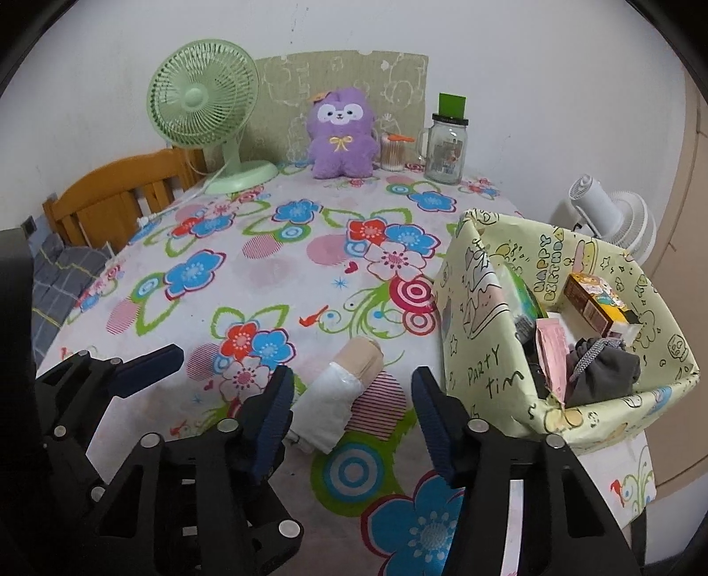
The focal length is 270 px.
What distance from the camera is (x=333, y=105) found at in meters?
0.46

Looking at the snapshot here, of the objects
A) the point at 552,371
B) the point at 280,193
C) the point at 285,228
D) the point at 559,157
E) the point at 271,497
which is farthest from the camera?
the point at 559,157

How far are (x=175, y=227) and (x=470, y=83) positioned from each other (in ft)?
2.29

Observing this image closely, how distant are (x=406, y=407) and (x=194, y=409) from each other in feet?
0.53

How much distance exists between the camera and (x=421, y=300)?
0.26m

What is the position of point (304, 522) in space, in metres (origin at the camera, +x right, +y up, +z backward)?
(-0.028, -0.131, -0.124)

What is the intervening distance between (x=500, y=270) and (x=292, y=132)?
0.60 m

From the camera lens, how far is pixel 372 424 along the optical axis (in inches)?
6.78

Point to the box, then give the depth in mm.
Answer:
[491,355], 109 mm

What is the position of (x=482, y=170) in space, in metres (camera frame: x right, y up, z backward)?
(0.340, 0.347, -0.589)

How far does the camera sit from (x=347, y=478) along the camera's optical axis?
0.476ft

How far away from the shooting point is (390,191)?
0.45m

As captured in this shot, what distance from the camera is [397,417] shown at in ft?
0.58

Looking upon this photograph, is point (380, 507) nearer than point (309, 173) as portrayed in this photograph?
Yes

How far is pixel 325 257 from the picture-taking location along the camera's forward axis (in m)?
0.31

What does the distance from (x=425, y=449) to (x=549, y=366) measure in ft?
0.33

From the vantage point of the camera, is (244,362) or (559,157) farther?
(559,157)

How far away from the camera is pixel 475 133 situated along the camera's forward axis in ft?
1.72
